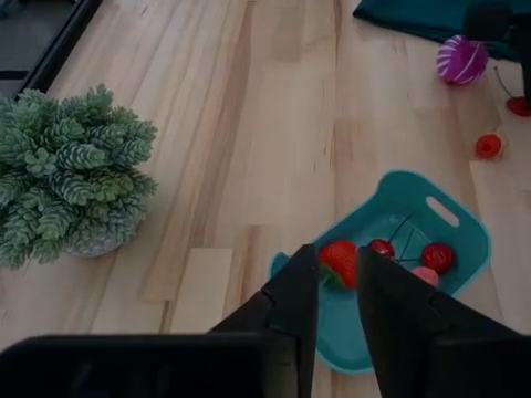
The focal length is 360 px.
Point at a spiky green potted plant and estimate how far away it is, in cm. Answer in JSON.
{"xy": [51, 188], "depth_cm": 25.1}
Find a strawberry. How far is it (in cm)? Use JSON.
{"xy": [336, 255], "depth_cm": 29.4}
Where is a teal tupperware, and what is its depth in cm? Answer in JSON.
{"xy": [405, 192], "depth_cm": 32.2}
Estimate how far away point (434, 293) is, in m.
0.074
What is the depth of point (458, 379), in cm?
5.0
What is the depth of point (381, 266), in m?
0.089
